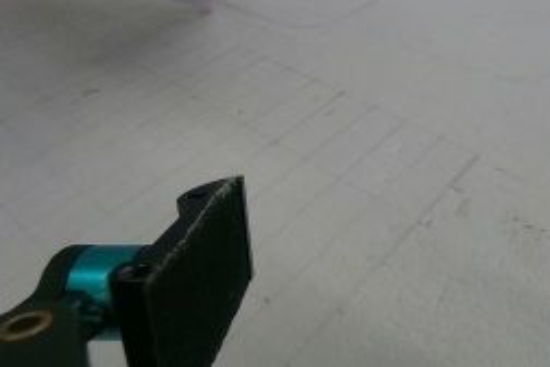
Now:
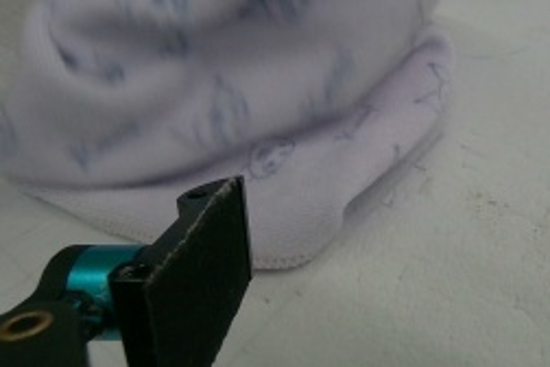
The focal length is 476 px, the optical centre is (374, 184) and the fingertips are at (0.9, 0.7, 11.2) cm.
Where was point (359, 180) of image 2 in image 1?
[394, 199]
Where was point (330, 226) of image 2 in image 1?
[370, 244]
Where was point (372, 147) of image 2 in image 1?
[410, 167]
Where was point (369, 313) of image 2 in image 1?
[412, 332]
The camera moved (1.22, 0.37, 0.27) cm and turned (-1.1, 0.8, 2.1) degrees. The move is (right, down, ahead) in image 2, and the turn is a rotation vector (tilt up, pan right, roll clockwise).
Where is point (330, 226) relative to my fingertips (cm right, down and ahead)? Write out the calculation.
In image 1: (370, 244)
Lens distortion: small
With the camera's turn undone = (370, 244) rotated by (1.1, -0.8, -2.1) degrees = (365, 235)
Disparity in x = 365 − 330 = 35 px
Pixels from centre = 365 − 374 = -9 px
Depth = (focal length × move right − pixels from centre × move ahead) / disparity = (476 × 1.22 − (-9) × 0.27) / 35 = (580.72 − (-2.43)) / 35 = 583.15 / 35 = 16.7 cm
Right of the camera = (x − centre x) × depth / focal length = (330 − 374) × 16.7 / 476 = -1.5 cm
Down from the camera = (y − centre y) × depth / focal length = (226 − 184) × 16.7 / 476 = 1.5 cm
From the fingertips = (right, down, depth) − fingertips = (-1.5, 1.5, 16.7) − (0.9, 0.7, 11.2) = (-2.4, 0.8, 5.5) cm
Is that point where the fingertips would close? no
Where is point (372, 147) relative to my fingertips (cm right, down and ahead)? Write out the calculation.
In image 1: (410, 167)
Lens distortion: small
With the camera's turn undone = (410, 167) rotated by (1.1, -0.8, -2.1) degrees = (403, 157)
Disparity in x = 403 − 372 = 31 px
Pixels from centre = 403 − 374 = 29 px
Depth = (focal length × move right − pixels from centre × move ahead) / disparity = (476 × 1.22 − 29 × 0.27) / 31 = (580.72 − 7.83) / 31 = 572.89 / 31 = 18.5 cm
Right of the camera = (x − centre x) × depth / focal length = (372 − 374) × 18.5 / 476 = -0.1 cm
Down from the camera = (y − centre y) × depth / focal length = (147 − 184) × 18.5 / 476 = -1.4 cm
From the fingertips = (right, down, depth) − fingertips = (-0.1, -1.4, 18.5) − (0.9, 0.7, 11.2) = (-1.0, -2.1, 7.3) cm
Is that point where the fingertips would close? no
